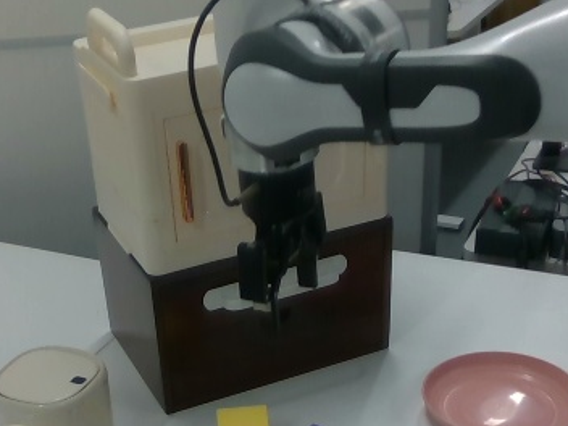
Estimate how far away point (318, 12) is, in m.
0.804
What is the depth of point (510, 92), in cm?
66.8
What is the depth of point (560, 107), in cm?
67.2
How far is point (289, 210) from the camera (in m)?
0.948
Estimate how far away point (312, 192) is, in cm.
95.6
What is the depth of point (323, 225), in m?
1.052
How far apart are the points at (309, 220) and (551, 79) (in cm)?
40.6
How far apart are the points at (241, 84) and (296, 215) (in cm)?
20.8
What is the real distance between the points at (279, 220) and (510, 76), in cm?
32.4
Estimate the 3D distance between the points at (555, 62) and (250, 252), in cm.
35.8
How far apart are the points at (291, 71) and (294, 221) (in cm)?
26.2
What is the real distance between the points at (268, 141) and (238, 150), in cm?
14.3
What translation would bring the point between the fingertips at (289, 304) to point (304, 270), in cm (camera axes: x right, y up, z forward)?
1.8, 3.8, 2.2
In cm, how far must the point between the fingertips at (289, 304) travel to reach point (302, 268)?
4.8
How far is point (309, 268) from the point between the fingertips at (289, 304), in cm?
4.8
